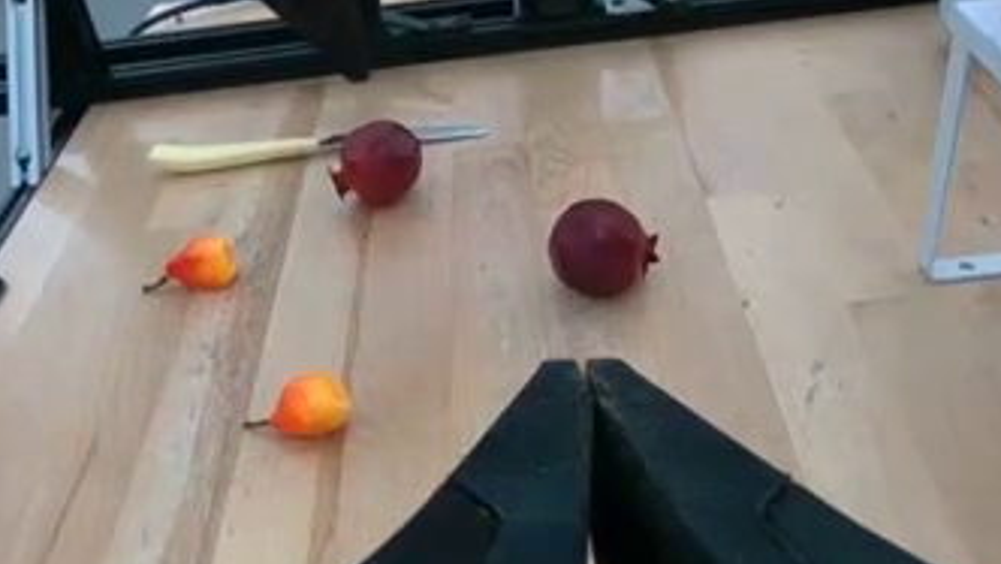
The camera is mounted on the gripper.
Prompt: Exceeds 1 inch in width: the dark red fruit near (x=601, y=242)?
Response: yes

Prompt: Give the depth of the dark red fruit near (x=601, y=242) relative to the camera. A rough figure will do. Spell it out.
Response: eighteen inches

